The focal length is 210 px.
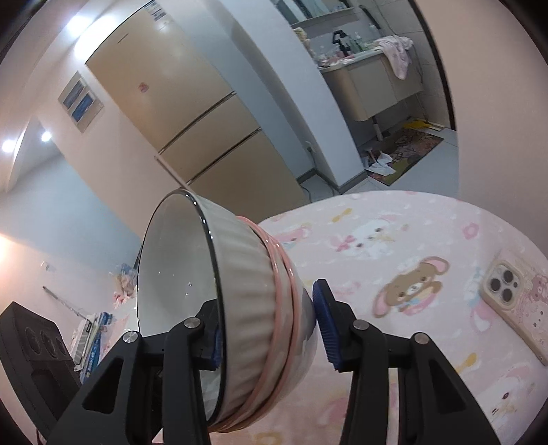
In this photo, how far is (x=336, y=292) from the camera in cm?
23.3

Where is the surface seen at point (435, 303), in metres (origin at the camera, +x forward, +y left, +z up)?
(0.154, -0.159, -0.078)

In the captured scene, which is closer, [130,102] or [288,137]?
[130,102]

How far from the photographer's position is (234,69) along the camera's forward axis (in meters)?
1.240

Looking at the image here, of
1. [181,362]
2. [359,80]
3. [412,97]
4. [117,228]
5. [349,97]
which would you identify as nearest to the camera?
[181,362]

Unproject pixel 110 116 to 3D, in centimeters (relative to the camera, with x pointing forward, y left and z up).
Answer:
(113.0, 126.0, 83.5)

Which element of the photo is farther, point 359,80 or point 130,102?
point 359,80

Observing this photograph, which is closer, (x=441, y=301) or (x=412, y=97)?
(x=441, y=301)

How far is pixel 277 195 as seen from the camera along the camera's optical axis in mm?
1281

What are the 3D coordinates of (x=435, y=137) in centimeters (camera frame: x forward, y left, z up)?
(129.0, -133.9, 71.5)

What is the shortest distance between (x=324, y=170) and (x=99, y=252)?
299.5cm

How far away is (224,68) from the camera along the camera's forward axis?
1222 millimetres

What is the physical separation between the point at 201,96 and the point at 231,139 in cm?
28.7

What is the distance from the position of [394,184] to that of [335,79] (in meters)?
0.773

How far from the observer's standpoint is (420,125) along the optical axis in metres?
1.485

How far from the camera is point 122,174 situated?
140.4 centimetres

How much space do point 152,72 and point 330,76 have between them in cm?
101.7

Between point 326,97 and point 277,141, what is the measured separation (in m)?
0.619

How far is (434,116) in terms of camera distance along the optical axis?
1330 mm

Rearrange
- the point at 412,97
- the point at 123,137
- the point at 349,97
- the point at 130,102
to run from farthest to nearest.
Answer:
the point at 412,97, the point at 123,137, the point at 349,97, the point at 130,102

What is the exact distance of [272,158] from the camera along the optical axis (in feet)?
3.772

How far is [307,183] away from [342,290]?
1639 mm

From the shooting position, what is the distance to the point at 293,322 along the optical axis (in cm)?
7.4
